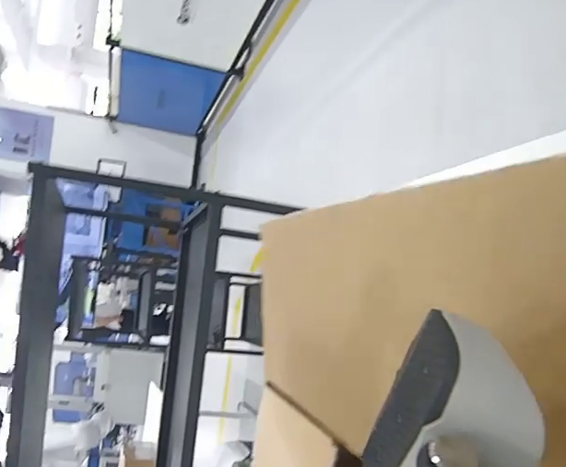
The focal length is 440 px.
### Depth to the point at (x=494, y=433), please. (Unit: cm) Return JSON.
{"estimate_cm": 8.0}

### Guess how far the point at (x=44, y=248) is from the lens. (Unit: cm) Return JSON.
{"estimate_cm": 78.6}

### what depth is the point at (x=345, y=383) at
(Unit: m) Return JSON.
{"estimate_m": 0.209}

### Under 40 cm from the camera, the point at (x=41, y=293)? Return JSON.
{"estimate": false}

